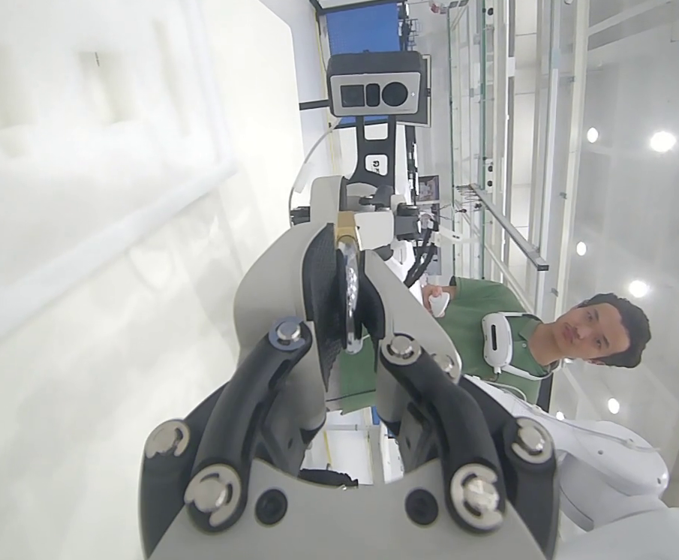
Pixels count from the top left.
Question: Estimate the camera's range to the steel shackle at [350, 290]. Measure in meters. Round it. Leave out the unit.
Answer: 0.12

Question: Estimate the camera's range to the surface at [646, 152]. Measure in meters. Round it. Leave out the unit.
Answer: 3.33

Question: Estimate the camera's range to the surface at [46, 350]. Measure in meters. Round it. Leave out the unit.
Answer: 0.24

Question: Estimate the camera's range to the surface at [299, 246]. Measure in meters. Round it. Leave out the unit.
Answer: 0.12

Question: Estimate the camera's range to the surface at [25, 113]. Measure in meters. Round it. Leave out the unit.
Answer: 0.20

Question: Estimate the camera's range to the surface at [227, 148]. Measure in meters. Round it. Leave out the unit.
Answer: 0.47

